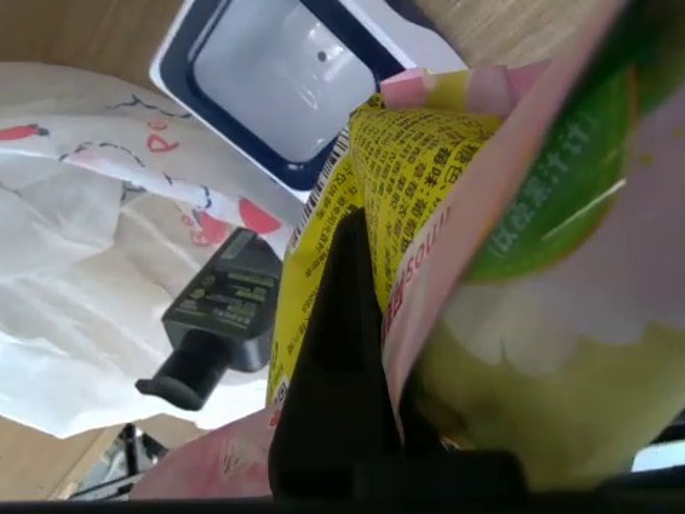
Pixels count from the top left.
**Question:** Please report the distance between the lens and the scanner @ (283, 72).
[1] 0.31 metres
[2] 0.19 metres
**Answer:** 2

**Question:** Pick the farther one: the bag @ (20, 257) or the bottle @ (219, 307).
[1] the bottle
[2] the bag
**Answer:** 2

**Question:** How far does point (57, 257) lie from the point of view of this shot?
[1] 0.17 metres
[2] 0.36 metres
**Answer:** 2

